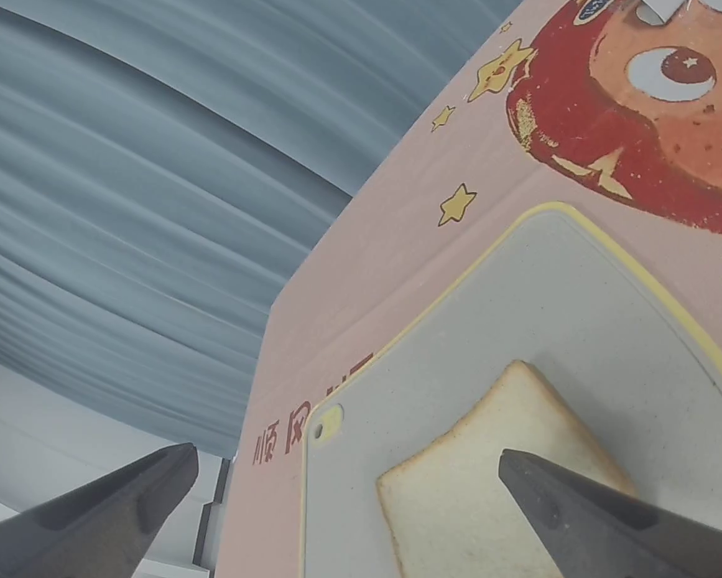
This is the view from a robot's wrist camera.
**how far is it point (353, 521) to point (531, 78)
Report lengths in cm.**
roughly 33.7 centimeters

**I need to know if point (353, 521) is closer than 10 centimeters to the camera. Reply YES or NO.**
NO

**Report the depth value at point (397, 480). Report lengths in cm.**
roughly 15.3 centimeters

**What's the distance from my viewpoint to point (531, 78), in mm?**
roughly 212 millimeters

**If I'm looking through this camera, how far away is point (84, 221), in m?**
roughly 1.002 meters

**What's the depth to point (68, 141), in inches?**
roughly 30.9 inches

